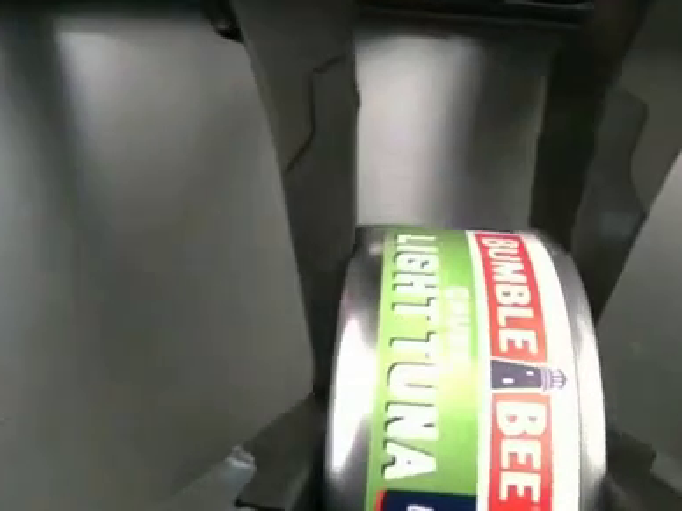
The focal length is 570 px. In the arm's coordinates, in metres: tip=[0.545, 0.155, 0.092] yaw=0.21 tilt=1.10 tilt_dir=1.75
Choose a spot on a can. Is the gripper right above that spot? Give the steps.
Can: at (468, 432)
Spot straight below the gripper: (420, 403)
Gap right in the picture ~ 0.001 m
Gap up in the picture ~ -0.024 m
Picture right, in the arm's axes = (cos(yaw), sin(yaw)) = (cos(0.21), sin(0.21)) = (0.978, 0.208)
Picture up, in the arm's axes = (-sin(yaw), cos(yaw)) = (-0.208, 0.978)
Move = gap right * picture right + gap up * picture up = 0.001 * (0.978, 0.208) + (-0.024) * (-0.208, 0.978) = (0.006, -0.023) m
New position = tip + move = (0.545, 0.155) + (0.006, -0.023) = (0.551, 0.132) m
Length of the move = sqrt(0.006**2 + (-0.023)**2) = 0.024 m
Lined up (within 0.02 m)? 0.024 >= 0.02, so no
